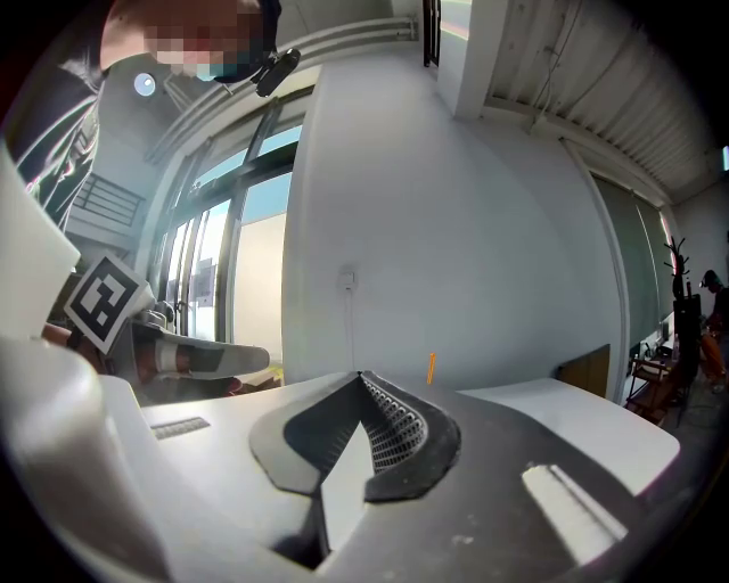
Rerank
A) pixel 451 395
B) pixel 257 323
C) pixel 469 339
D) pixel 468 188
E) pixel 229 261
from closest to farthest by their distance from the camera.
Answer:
pixel 451 395 < pixel 469 339 < pixel 468 188 < pixel 257 323 < pixel 229 261

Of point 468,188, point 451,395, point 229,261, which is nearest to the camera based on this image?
point 451,395

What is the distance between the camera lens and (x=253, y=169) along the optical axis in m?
1.38

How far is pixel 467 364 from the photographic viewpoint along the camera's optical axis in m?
0.68

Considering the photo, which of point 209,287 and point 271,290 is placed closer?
point 271,290

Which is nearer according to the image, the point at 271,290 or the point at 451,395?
the point at 451,395

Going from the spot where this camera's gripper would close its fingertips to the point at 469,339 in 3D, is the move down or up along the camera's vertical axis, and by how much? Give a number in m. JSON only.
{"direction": "down", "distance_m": 0.174}

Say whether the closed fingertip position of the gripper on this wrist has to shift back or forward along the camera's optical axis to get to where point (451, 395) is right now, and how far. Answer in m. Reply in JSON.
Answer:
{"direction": "back", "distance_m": 0.036}

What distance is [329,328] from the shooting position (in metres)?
0.82

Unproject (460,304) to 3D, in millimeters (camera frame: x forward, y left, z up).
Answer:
(720, -432, -69)

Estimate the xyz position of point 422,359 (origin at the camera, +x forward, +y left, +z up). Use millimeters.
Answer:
(721, -255, -314)

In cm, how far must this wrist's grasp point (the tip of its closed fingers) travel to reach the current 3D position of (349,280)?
73.3

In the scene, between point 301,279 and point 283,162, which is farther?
point 283,162

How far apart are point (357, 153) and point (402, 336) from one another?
43.46 inches

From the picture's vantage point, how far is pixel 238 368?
0.435 ft

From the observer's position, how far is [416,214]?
807 mm

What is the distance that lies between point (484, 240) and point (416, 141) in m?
0.74

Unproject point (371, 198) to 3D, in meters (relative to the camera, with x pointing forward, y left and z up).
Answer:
(0.861, -0.036, 0.487)

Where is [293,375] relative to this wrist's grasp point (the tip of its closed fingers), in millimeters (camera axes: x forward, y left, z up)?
(688, 361, -388)

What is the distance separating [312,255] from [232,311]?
107.4 centimetres

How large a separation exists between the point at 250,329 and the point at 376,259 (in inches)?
46.97

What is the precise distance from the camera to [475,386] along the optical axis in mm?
650

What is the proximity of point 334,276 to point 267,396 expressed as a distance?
79.8 centimetres

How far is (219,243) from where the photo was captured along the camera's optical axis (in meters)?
1.42

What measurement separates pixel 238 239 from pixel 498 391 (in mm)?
2147

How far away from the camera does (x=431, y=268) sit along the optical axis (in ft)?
2.51

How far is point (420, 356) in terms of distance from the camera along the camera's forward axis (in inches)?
28.49
